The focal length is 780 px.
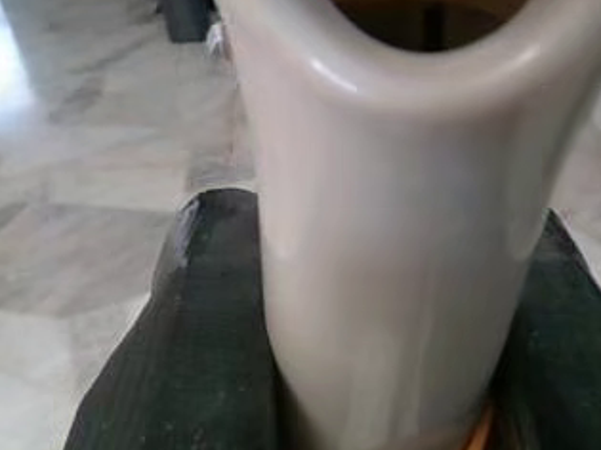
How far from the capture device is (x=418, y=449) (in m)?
0.068

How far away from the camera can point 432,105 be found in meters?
0.057

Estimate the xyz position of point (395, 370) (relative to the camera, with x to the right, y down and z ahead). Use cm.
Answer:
(0.7, 1.1, 6.1)

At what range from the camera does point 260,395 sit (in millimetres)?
66

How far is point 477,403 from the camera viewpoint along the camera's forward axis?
0.223 feet

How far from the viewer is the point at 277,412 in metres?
0.068

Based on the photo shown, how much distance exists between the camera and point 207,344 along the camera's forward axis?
0.222ft

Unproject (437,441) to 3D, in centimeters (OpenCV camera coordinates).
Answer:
(1.2, 1.8, 6.8)

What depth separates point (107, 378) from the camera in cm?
7.3

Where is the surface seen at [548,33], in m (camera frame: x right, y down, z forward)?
(0.019, -0.014, 0.057)

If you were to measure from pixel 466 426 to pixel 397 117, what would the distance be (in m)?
0.028

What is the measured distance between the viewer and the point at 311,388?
0.212 ft

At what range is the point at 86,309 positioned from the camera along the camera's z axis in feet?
4.155
